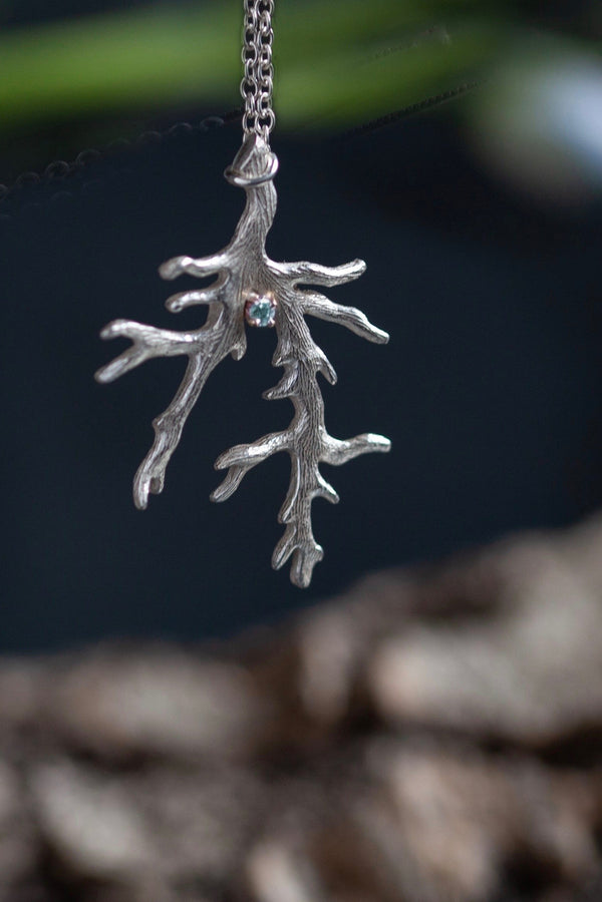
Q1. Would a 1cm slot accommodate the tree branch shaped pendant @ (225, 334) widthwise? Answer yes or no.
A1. no

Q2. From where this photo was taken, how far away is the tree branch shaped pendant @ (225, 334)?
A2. approximately 13.7cm

